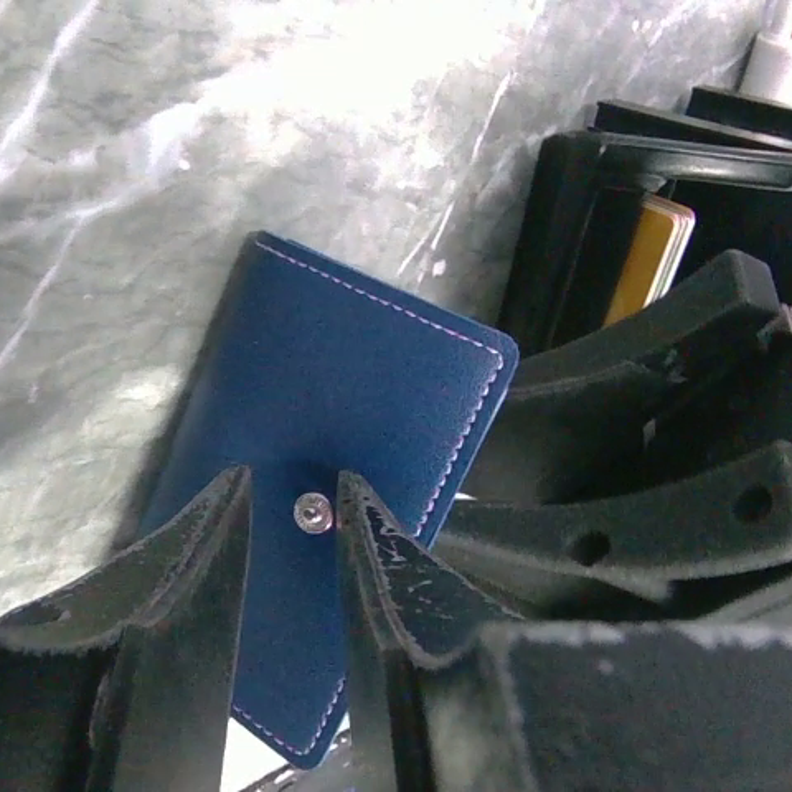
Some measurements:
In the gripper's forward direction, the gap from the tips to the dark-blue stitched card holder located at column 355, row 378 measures 1.0 in.
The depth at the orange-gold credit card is 8.9 in.
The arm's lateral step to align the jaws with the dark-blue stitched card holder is 0.5 in right.
